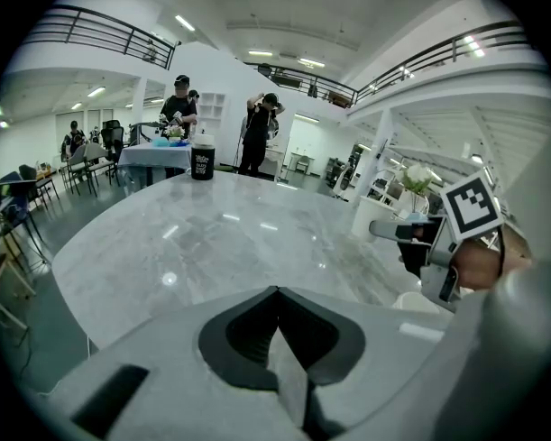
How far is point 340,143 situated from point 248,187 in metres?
5.589

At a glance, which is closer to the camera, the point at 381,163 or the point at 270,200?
the point at 270,200

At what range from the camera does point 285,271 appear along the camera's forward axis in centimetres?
20.4

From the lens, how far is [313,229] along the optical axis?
1.098 ft

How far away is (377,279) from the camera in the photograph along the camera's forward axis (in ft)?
0.737

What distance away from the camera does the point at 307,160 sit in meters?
4.970

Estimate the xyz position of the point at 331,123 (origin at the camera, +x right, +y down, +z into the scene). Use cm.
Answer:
(206.9, -364.2, 420.3)

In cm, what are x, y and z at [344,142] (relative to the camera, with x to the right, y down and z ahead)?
(264.8, -301.9, 450.9)

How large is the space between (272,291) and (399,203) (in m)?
2.361

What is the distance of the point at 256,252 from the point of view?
22.5 centimetres

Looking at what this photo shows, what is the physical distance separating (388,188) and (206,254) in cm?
270.5

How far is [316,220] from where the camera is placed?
382mm

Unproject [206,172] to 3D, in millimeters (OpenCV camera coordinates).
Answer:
(-246, -169, 439)

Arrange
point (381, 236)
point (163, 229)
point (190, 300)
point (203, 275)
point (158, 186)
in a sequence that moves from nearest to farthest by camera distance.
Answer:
point (190, 300) → point (203, 275) → point (381, 236) → point (163, 229) → point (158, 186)

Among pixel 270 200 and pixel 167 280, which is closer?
pixel 167 280

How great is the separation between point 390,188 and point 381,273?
7.984 ft

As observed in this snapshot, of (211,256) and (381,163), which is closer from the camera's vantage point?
(211,256)

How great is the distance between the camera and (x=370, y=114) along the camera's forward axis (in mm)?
2426

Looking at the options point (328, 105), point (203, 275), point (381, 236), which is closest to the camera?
point (203, 275)

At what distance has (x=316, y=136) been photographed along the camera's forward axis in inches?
177.38

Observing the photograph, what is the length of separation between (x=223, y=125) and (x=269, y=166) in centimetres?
156.0

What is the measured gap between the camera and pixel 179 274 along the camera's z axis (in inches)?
6.07

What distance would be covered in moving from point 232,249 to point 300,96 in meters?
5.247
